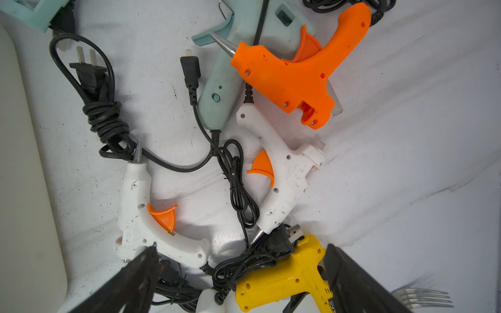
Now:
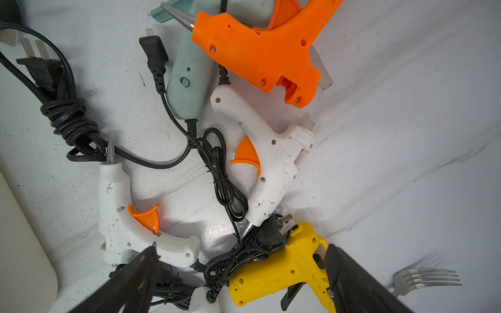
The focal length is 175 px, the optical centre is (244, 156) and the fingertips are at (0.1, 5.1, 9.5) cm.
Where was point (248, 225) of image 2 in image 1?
[258, 232]
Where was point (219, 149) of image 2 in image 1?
[237, 159]
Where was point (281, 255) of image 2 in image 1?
[287, 263]
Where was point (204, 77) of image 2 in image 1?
[232, 95]
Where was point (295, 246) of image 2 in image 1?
[301, 255]
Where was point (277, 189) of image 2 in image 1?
[289, 200]
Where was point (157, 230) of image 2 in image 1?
[172, 230]
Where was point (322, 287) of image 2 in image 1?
[324, 298]
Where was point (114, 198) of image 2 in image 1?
[137, 195]
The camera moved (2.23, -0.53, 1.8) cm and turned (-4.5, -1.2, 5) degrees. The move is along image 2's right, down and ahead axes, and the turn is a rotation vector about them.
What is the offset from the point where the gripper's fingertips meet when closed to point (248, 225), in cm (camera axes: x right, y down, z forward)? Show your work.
In image 1: (258, 232)
Lens distortion: small
With the camera's turn undone = (258, 232) rotated by (4.5, 1.2, -5) degrees = (267, 215)
Shift in x = 267 - 248 = 19 px
Pixels from centre = 267 - 244 = 23 px
Depth = (focal length * move right - pixels from centre * move ahead) / shift = (175 * 2.23 - 23 * 1.8) / 19 = (390.25 - 41.4) / 19 = 348.85 / 19 = 18.4 cm
Right of the camera: about 0.4 cm
Down from the camera: about 6.8 cm
From the fingertips = (right, down, depth) - fingertips = (0.4, 6.8, 18.4) - (0.1, 5.1, 9.5) = (0.3, 1.7, 8.9) cm
Between the fingers? no
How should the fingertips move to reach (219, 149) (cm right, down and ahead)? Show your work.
In image 1: (237, 159)
Lens distortion: small
With the camera's turn undone = (237, 159) rotated by (4.5, 1.2, -5) degrees = (240, 146)
Shift in x = 240 - 219 = 21 px
Pixels from centre = 240 - 244 = -4 px
Depth = (focal length * move right - pixels from centre * move ahead) / shift = (175 * 2.23 - (-4) * 1.8) / 21 = (390.25 - (-7.2)) / 21 = 397.45 / 21 = 18.9 cm
Right of the camera = (x - centre x) * depth / focal length = (219 - 244) * 18.9 / 175 = -2.7 cm
Down from the camera = (y - centre y) * depth / focal length = (149 - 156) * 18.9 / 175 = -0.8 cm
From the fingertips = (right, down, depth) - fingertips = (-2.7, -0.8, 18.9) - (0.1, 5.1, 9.5) = (-2.8, -5.9, 9.4) cm
Between the fingers? no
